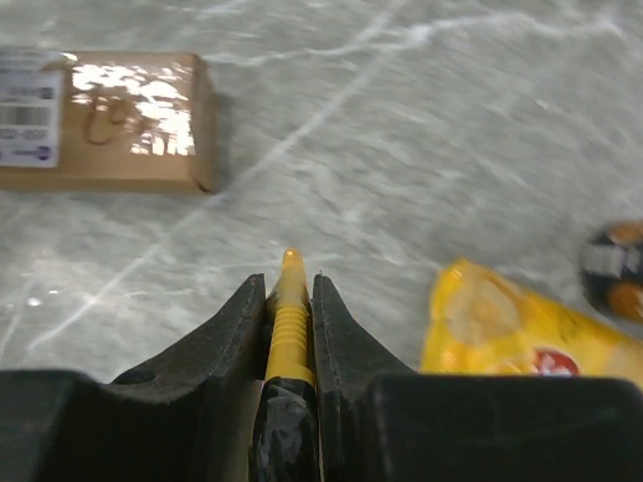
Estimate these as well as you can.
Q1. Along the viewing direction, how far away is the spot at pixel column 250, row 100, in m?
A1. about 0.340 metres

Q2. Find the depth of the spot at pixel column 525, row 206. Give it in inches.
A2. about 14.0 inches

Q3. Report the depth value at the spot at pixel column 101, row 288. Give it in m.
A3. about 0.336 metres

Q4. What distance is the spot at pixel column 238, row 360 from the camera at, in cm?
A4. about 8.5 centimetres

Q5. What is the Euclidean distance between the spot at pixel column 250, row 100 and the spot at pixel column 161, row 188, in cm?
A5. about 9.6 centimetres

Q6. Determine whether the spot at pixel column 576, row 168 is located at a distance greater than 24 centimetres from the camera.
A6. yes

